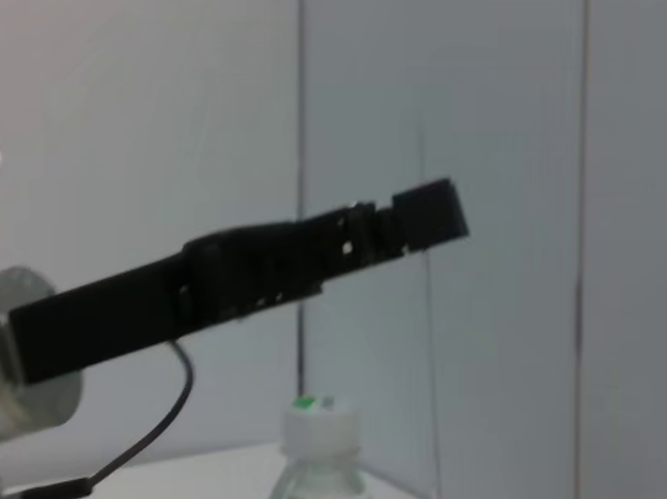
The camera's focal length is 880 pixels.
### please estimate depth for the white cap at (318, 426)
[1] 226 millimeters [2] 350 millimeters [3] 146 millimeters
2

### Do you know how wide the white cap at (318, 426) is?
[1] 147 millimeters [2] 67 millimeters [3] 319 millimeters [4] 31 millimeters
4

